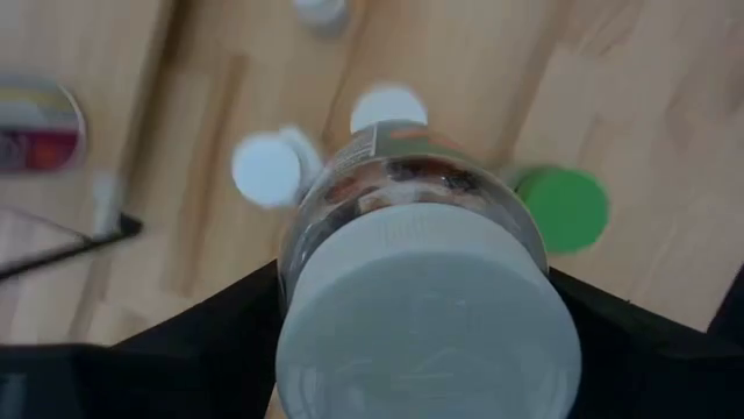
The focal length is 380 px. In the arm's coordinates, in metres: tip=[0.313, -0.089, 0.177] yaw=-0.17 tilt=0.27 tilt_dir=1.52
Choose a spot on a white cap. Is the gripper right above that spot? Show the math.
White cap: pixel (349, 271)
Going straight down, the gripper lands at: (409, 278)
Offset right in the image ≈ -0.012 m
Offset up in the image ≈ 0.014 m
Image right, in the arm's axes = (cos(yaw), sin(yaw)) = (cos(-0.17), sin(-0.17)) = (0.986, -0.169)
Image up, in the arm's axes = (-sin(yaw), cos(yaw)) = (0.169, 0.986)
Move = offset right × image right + offset up × image up = -0.012 × (0.986, -0.169) + 0.014 × (0.169, 0.986) = (-0.009, 0.016) m
New position = tip + move = (0.313, -0.089) + (-0.009, 0.016) = (0.304, -0.073) m
Distance to move = √((-0.009)² + 0.016²) = 0.018 m
Lined up (within 0.02 m)? 0.018 < 0.02, so yes
